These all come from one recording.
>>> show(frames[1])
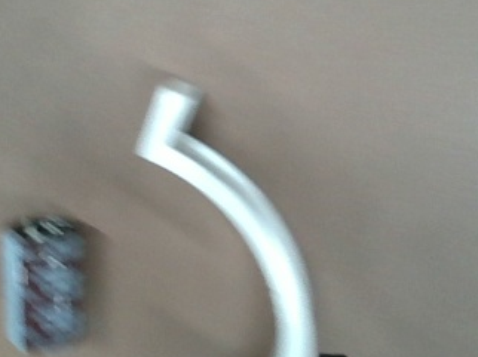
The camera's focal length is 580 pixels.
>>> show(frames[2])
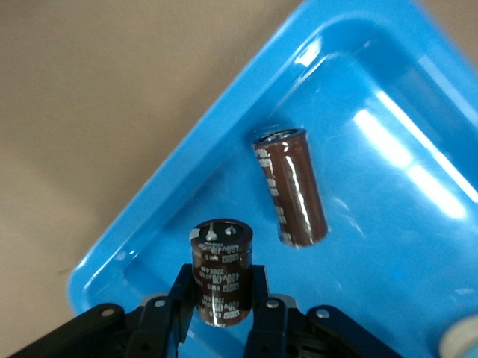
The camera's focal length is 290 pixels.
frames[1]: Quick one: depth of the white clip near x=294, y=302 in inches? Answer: 8.0 inches
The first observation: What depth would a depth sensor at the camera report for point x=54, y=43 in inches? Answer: 8.2 inches
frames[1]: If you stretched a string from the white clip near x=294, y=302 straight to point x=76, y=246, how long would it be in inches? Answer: 3.4 inches
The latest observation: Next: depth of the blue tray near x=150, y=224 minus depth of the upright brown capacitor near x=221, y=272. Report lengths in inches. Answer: 1.5 inches
